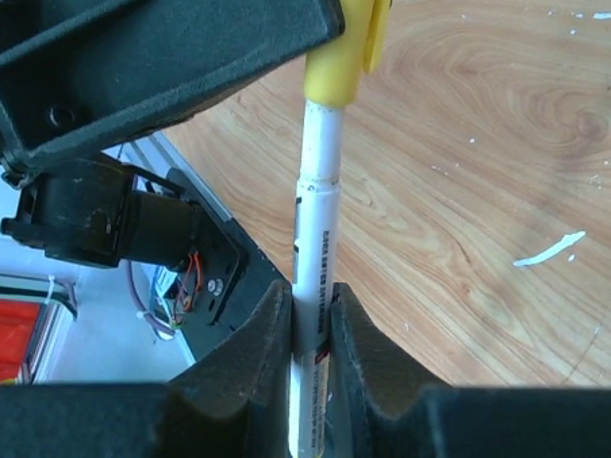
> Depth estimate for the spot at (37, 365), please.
864 mm
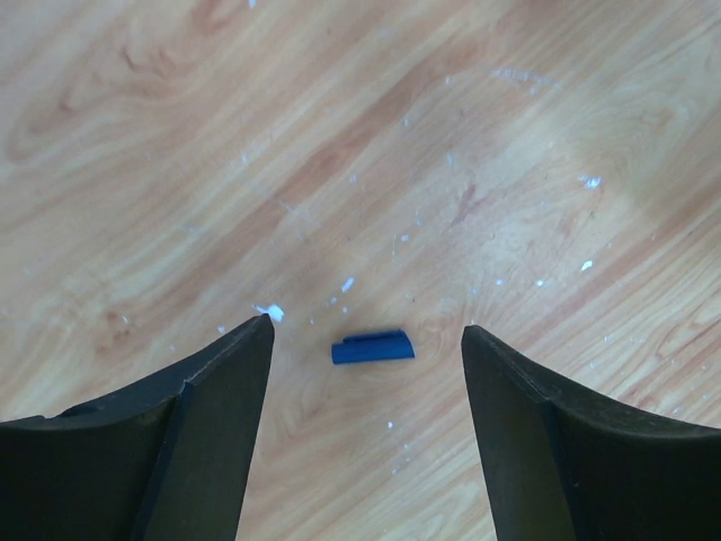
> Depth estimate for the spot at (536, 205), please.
226 mm
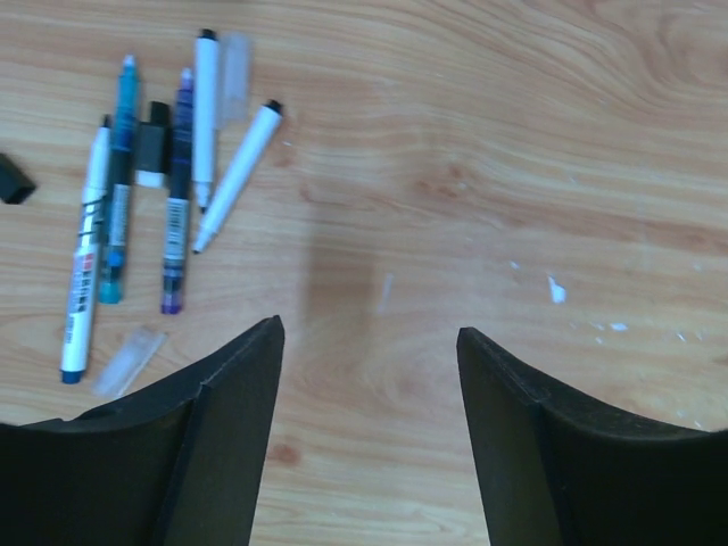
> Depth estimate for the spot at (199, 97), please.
211 mm
